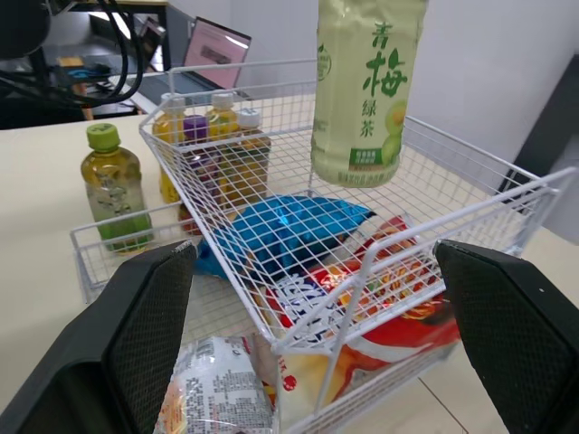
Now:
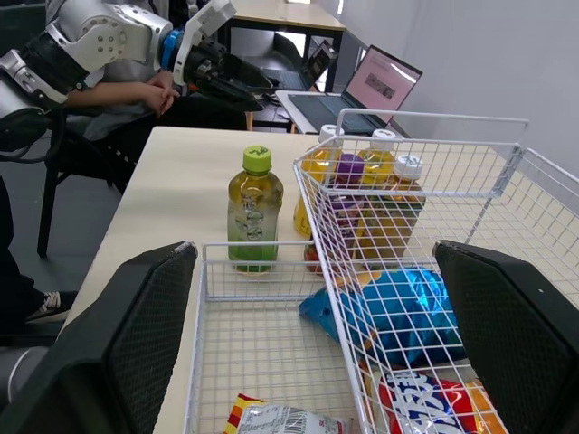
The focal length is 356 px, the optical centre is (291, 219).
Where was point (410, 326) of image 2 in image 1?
[277, 240]
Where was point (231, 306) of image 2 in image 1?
hidden
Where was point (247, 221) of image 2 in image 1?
[111, 199]
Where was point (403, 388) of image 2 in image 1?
[283, 288]
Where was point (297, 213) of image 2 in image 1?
[162, 186]
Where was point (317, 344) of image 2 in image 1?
[211, 289]
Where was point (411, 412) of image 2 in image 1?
[291, 300]
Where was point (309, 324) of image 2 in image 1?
[199, 276]
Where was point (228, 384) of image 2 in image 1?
hidden
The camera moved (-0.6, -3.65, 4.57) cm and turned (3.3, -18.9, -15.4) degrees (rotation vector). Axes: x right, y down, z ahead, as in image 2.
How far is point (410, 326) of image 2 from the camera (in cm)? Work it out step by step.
Same point in image 1: (277, 240)
Lens distortion: small
Without the rotation = (277, 240) rotated by (-3.3, 18.9, 15.4) degrees = (388, 273)
Disparity in y = 273 - 326 = -53 px
Pixels from centre = 273 - 219 = 54 px
Depth = (focal length * move down - pixels from centre * move ahead) / disparity = (356 * (-3.65) - 54 * 4.57) / (-53) = (-1299.4 - 246.78) / (-53) = -1546.18 / (-53) = 29.2 cm
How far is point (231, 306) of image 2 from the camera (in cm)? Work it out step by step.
Same point in image 1: hidden, so can't triangulate
Depth: about 41.1 cm
